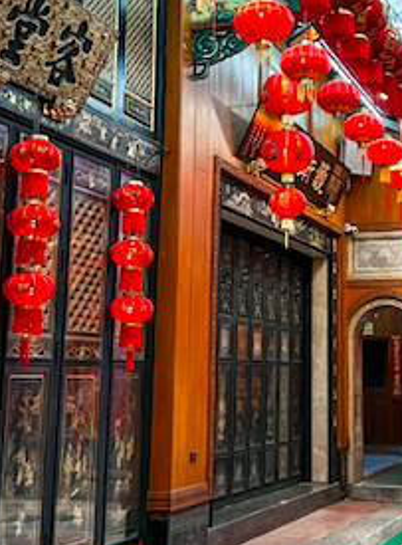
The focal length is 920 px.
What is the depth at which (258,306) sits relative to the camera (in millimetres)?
9488

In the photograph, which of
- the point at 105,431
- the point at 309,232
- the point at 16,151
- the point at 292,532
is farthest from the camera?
the point at 309,232

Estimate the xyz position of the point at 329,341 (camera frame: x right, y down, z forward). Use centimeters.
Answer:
(153, 82, 1100)

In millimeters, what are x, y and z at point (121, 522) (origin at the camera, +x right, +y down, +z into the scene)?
(-498, 1593, 6215)

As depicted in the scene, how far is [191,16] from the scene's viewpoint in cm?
685

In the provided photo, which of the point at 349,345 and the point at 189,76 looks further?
the point at 349,345

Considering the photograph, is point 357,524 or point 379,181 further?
point 379,181

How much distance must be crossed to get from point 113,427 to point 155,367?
0.62 m

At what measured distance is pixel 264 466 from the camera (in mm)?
9560

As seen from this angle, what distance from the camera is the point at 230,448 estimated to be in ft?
28.3

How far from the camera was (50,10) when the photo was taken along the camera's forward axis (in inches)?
198

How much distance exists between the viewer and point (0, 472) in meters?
5.02

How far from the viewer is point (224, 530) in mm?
7614

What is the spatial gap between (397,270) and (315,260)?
40.7 inches

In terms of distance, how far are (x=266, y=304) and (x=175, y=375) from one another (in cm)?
336

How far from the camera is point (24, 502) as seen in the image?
523 cm

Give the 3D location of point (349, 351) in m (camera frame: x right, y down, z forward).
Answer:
(1.80, 0.95, 11.22)

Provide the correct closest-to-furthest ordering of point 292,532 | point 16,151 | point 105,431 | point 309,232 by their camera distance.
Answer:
point 16,151 < point 105,431 < point 292,532 < point 309,232

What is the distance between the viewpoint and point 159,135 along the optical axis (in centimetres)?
667

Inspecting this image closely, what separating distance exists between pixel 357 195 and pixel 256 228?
336 centimetres

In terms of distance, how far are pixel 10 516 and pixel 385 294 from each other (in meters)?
6.96

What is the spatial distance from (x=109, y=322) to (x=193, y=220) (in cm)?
118

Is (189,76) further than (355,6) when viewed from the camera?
Yes
